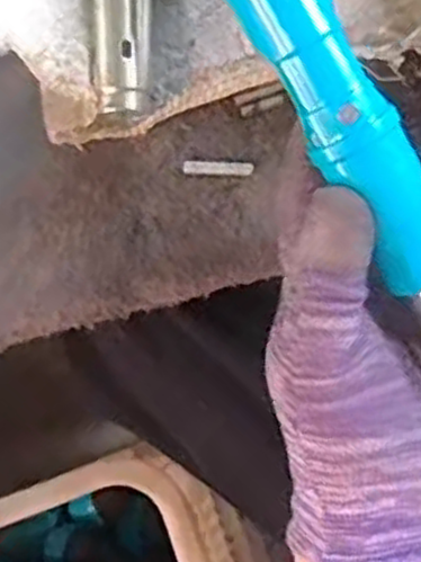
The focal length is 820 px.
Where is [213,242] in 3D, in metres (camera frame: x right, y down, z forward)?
(0.002, -0.016, 0.341)

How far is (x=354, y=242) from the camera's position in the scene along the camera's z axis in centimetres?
25.6

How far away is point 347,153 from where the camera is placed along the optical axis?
0.840ft

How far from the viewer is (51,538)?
2.316 ft

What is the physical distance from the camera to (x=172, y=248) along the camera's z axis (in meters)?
0.342

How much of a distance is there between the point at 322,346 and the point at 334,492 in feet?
0.169

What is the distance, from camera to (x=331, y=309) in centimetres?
25.7

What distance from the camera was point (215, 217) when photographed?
1.116 ft

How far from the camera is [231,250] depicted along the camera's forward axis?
1.119 ft

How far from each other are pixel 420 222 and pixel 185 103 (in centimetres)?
12.5

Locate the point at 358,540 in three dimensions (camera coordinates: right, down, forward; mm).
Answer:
(50, 85, 276)

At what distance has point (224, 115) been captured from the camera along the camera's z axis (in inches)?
13.42

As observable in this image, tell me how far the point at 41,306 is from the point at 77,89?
91 mm

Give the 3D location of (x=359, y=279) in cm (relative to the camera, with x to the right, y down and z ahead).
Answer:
(4.8, -0.1, 26.1)

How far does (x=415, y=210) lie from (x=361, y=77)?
0.153ft

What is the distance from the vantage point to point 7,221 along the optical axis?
1.168 feet

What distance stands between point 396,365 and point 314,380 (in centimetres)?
3.2
